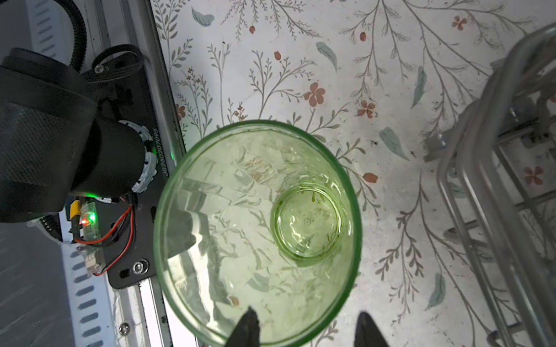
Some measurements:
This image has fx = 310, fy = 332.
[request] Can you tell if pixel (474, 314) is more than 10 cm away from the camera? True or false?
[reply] True
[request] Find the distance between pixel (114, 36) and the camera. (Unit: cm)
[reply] 32.8 cm
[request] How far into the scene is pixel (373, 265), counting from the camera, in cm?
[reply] 23.7 cm
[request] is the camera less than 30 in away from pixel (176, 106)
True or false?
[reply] True
